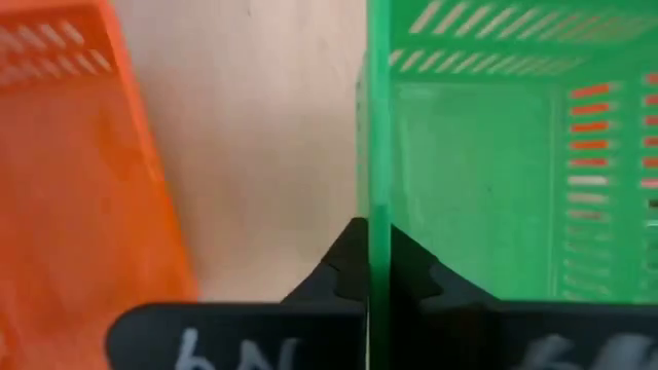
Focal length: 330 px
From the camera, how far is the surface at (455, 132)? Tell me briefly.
The camera is separated from the surface at (455, 132) by 192 millimetres.
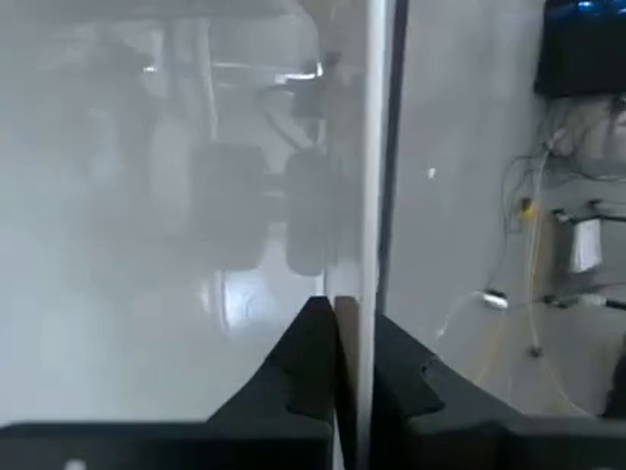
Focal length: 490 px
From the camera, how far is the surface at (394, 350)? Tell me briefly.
The camera is separated from the surface at (394, 350) by 81 millimetres.
